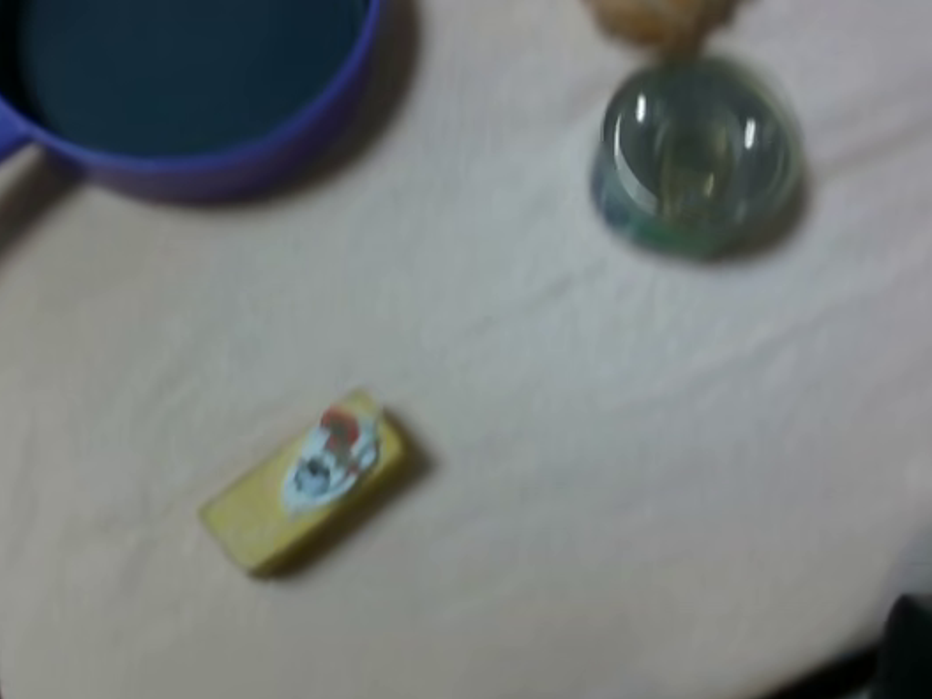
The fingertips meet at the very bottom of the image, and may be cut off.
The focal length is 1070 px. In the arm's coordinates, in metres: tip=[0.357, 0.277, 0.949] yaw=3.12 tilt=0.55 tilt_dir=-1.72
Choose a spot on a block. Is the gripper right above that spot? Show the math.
Block: pixel (313, 482)
Spot straight below the gripper: (347, 621)
Error right in the image ≈ -0.012 m
Error up in the image ≈ 0.042 m
Image right, in the arm's axes = (cos(yaw), sin(yaw)) = (cos(3.12), sin(3.12)) = (-1.000, 0.022)
Image up, in the arm's axes = (-sin(yaw), cos(yaw)) = (-0.022, -1.000)
Move = error right × image right + error up × image up = -0.012 × (-1.000, 0.022) + 0.042 × (-0.022, -1.000) = (0.011, -0.042) m
Goal = tip + move = (0.357, 0.277) + (0.011, -0.042) = (0.368, 0.235) m
Distance to move = √(0.011² + (-0.042)²) = 0.043 m
Lined up (within 0.02 m)? 0.043 ≥ 0.02, so no
